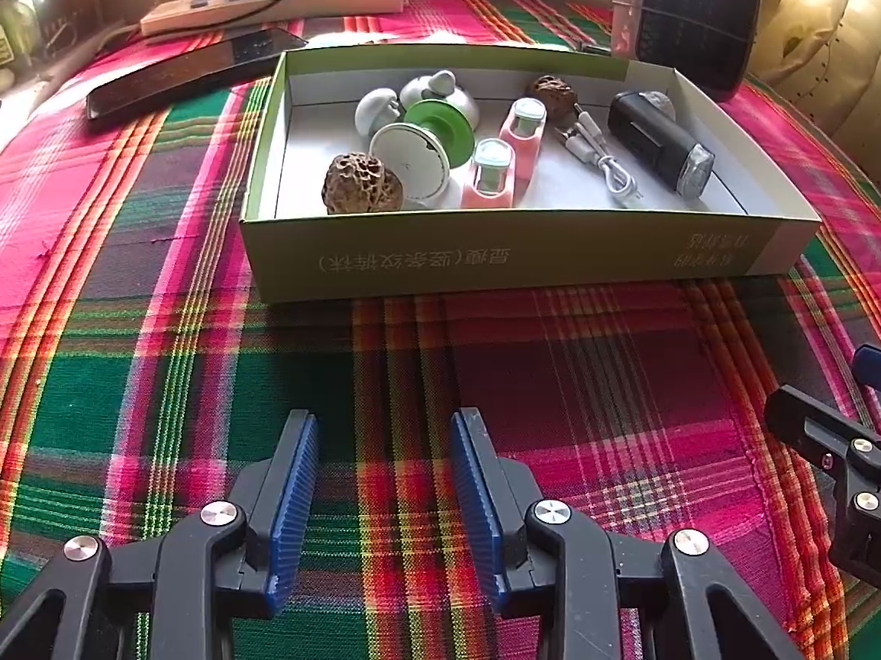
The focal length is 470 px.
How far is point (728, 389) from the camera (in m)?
0.131
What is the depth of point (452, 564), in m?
0.104
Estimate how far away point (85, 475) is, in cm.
11.5
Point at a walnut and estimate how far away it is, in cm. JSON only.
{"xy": [359, 183], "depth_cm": 15.2}
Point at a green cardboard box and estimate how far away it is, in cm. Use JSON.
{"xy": [566, 231], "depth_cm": 13.6}
